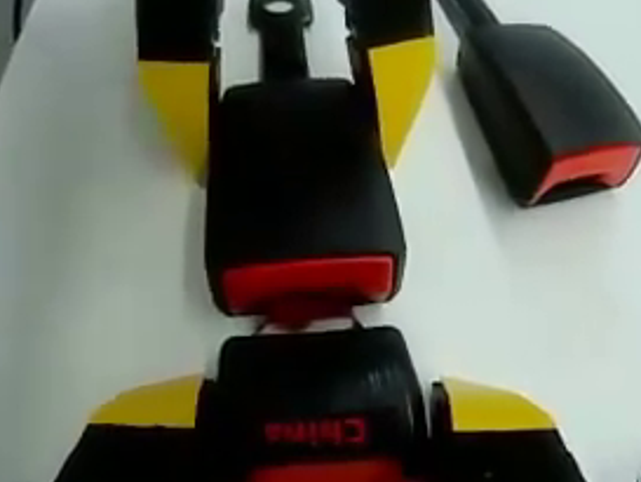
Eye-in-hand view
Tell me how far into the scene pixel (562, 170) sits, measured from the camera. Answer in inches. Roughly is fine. 6 in
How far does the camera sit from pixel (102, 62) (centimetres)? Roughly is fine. 20 cm
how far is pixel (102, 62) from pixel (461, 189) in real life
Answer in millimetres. 164 mm
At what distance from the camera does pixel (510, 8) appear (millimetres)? 227 mm
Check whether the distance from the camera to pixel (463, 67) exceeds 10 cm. yes
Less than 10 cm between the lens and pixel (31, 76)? no
